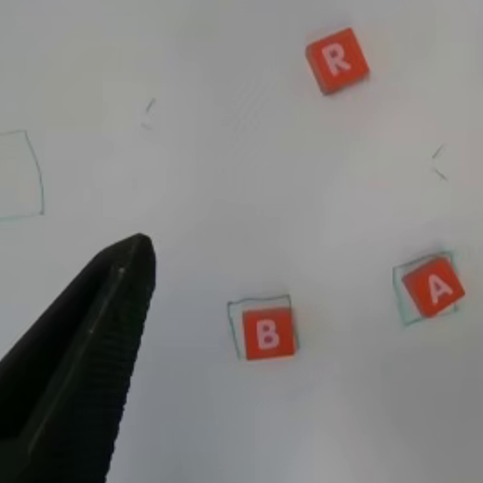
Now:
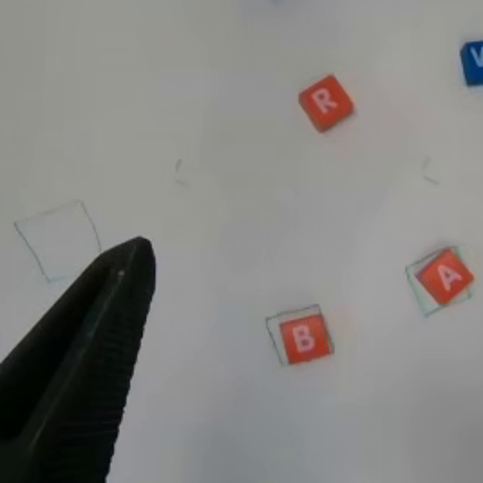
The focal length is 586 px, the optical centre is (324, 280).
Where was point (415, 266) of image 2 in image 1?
[403, 269]
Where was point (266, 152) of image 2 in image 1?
[258, 109]
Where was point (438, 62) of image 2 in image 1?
[475, 36]
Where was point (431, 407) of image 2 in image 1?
[392, 423]
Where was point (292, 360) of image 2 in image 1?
[251, 356]
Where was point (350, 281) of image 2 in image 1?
[329, 275]
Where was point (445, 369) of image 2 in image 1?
[415, 386]
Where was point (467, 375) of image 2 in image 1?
[436, 394]
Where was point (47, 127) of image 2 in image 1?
out of view
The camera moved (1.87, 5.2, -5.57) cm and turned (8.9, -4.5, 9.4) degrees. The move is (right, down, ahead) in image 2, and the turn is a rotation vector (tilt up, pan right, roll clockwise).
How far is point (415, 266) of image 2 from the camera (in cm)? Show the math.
Same point in image 1: (403, 269)
Lens distortion: small
With the camera's turn undone = (403, 269) rotated by (-8.9, 4.5, -9.4) degrees = (456, 344)
Parallax in y = 344 - 266 = 78 px
Pixels from centre = 344 - 280 = 64 px
Depth = (focal length * move down - pixels from centre * move ahead) / parallax = (586 * 5.2 - 64 * (-5.57)) / 78 = (3047.2 - (-356.48)) / 78 = 3403.68 / 78 = 43.6 cm
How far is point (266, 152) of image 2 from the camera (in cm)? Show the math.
Same point in image 1: (258, 109)
Lens distortion: small
With the camera's turn undone = (258, 109) rotated by (-8.9, 4.5, -9.4) degrees = (287, 213)
Parallax in y = 213 - 152 = 61 px
Pixels from centre = 213 - 280 = -67 px
Depth = (focal length * move down - pixels from centre * move ahead) / parallax = (586 * 5.2 - (-67) * (-5.57)) / 61 = (3047.2 - 373.19) / 61 = 2674.01 / 61 = 43.8 cm
